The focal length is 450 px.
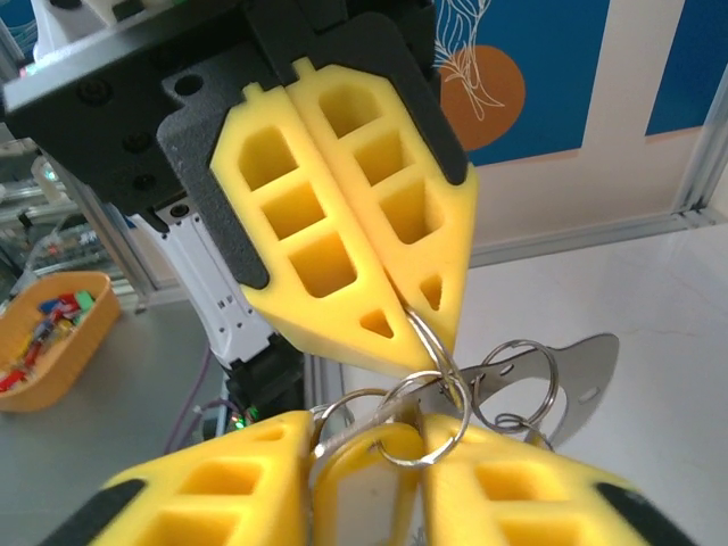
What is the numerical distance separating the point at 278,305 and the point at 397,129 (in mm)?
41

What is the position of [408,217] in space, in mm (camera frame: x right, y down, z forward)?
(10, -11, 91)

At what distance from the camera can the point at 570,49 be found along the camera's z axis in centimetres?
63.3

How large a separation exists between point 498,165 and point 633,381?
0.385 meters

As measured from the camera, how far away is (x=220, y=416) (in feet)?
1.976

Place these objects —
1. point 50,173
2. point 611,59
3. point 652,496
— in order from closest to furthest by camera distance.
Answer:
1. point 652,496
2. point 611,59
3. point 50,173

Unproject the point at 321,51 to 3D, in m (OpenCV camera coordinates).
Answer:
(-0.008, -0.044, 0.088)

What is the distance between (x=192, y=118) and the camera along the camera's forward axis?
8.6cm

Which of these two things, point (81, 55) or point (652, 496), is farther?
point (652, 496)

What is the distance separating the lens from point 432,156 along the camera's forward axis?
8.6cm

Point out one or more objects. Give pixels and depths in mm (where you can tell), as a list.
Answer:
- keyring hoop (338, 404)
- yellow tag (362, 484): 85 mm
- flat grey metal fob (575, 370)
- orange bin (46, 336): 744 mm
- split ring (441, 400)

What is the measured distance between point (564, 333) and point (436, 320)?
0.613 metres

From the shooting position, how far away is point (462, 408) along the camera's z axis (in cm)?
8.6

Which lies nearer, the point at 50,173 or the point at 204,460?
the point at 204,460

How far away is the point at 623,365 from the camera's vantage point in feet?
1.894

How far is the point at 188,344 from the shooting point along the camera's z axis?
2.317ft

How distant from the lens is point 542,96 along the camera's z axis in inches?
26.55

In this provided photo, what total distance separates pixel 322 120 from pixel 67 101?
0.172 feet
